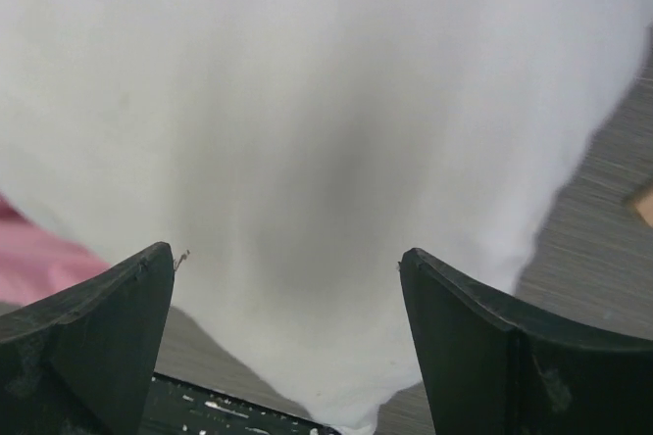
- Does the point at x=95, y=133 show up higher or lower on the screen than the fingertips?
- higher
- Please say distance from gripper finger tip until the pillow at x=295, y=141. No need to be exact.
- 109 mm
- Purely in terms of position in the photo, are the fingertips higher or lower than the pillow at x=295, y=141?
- lower
